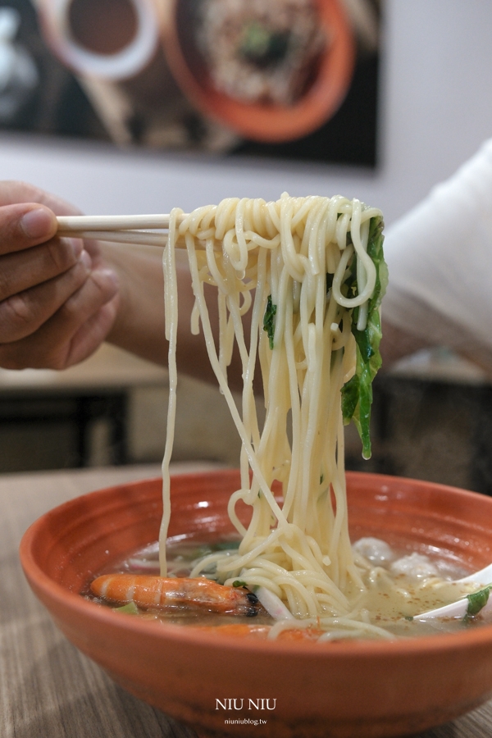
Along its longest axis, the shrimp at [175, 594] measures 68 mm.
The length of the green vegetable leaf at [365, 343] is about 104 mm.
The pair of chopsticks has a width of 12 mm.
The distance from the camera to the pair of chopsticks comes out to 379 mm.
